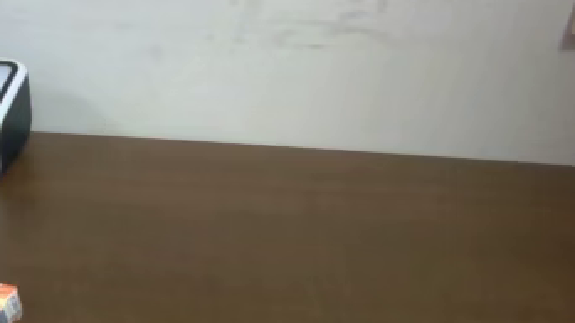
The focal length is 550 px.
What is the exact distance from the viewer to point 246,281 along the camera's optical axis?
1.307 ft

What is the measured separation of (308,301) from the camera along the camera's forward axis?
1.274ft

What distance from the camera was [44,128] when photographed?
0.61 meters

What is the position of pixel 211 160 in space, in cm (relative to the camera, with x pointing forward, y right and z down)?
(58.4, -8.3, -0.1)

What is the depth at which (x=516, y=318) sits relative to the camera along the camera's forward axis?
40.6 centimetres

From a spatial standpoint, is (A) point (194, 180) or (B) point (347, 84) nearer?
(A) point (194, 180)

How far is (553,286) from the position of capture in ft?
1.47

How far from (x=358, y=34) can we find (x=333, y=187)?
166 millimetres

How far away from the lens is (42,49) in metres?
0.57

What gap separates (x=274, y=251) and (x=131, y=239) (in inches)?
4.59

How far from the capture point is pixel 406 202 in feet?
1.81

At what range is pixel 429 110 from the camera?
2.116 feet

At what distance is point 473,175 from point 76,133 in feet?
1.45

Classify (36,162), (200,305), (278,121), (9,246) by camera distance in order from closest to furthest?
(200,305) < (9,246) < (36,162) < (278,121)

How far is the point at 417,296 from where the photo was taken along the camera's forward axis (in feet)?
1.35

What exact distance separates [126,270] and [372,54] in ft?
1.18

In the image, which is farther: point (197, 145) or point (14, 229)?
point (197, 145)

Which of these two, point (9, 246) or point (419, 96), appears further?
point (419, 96)

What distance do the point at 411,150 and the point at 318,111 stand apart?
119 mm

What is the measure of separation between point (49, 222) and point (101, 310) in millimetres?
125

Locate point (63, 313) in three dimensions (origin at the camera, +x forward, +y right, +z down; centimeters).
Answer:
(33.8, -14.9, 10.1)

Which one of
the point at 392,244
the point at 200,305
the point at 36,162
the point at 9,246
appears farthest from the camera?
the point at 36,162

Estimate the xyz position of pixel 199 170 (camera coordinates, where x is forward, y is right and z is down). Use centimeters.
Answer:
(55.9, -9.2, 1.0)
